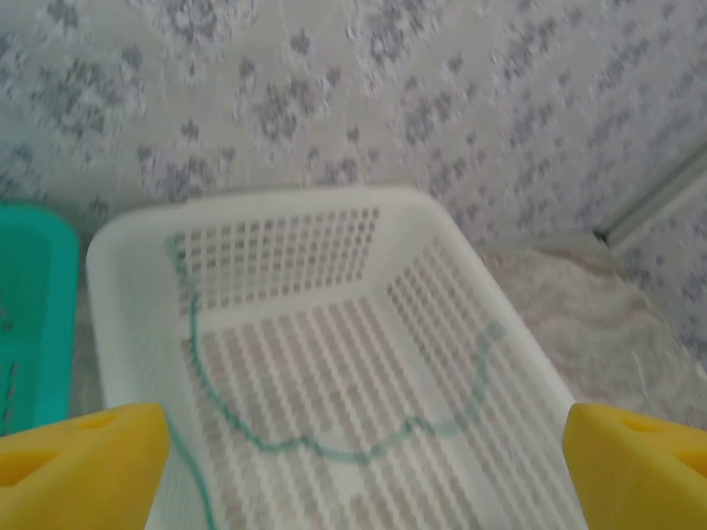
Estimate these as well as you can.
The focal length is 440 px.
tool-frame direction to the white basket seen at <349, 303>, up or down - Down
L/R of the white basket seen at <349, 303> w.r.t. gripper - Left
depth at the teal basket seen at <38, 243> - 24 cm
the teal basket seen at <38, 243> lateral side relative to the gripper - Left
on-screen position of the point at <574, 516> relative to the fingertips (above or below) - Below
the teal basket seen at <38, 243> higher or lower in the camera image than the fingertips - Higher
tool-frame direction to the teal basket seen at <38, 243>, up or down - Down
